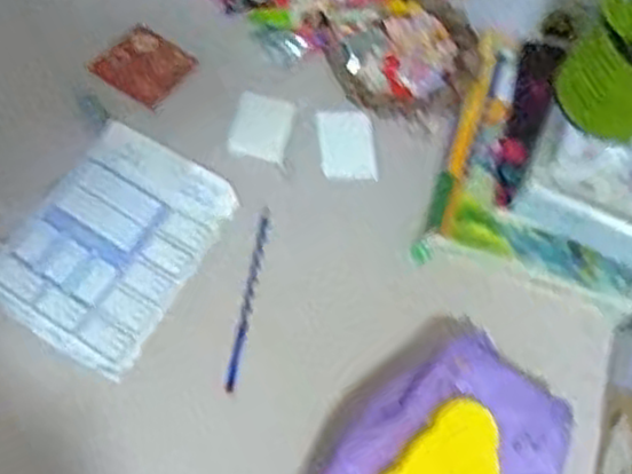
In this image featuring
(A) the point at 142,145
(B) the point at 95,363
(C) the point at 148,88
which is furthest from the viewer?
(C) the point at 148,88

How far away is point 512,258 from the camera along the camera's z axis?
2.518 feet

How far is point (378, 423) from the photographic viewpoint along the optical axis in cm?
63.6

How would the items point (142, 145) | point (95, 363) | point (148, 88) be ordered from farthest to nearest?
point (148, 88), point (142, 145), point (95, 363)

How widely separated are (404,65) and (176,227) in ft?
0.926

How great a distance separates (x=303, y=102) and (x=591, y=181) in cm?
26.3

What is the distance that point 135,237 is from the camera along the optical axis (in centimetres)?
72.4

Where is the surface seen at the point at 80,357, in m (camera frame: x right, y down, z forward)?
(-0.191, 0.098, 0.674)

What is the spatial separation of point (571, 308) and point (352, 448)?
272 millimetres

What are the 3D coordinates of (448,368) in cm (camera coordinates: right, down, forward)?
(9.4, 9.5, 64.9)

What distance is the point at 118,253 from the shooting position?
717mm

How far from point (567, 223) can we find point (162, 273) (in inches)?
13.73

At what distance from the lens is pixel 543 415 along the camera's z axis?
2.178 feet

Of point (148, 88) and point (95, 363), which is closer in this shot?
point (95, 363)

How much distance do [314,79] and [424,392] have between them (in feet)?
1.093

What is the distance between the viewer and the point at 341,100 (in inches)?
32.31

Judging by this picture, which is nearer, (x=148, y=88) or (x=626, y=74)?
(x=626, y=74)

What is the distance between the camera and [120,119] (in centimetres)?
75.6

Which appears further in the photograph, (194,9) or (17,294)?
(194,9)

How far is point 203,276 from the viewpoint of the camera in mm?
719

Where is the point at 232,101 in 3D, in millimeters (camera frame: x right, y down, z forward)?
(-80, -130, 803)

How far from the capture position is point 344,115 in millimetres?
816

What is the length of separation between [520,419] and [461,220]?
0.193 metres
